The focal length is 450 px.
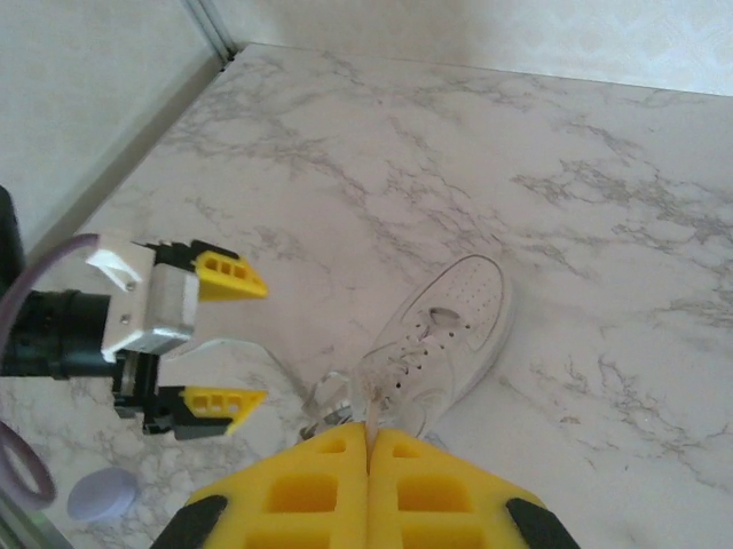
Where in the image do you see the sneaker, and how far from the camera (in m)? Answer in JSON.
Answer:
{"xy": [441, 332], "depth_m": 0.349}

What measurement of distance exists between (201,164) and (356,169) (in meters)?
0.252

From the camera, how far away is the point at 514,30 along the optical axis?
53.1cm

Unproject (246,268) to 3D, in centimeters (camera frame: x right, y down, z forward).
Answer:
(-9.4, -0.8, 35.6)

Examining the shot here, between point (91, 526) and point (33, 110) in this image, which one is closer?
point (91, 526)

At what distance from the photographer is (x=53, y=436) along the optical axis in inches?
19.23

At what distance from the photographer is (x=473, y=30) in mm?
559

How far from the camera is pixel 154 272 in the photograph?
0.814 ft

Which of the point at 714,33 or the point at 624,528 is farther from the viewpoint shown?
the point at 714,33

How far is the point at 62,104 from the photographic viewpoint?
2.155 feet

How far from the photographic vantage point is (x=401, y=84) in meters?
0.628

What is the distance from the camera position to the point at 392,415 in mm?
307

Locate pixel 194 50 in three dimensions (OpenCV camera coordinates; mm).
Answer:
(-309, -409, 804)

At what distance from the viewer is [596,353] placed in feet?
1.246

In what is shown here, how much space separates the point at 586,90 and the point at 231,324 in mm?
494

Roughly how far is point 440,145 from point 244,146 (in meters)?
0.289

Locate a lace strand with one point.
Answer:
(364, 400)

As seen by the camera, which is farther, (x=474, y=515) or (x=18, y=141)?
(x=18, y=141)

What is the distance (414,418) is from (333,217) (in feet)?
0.945
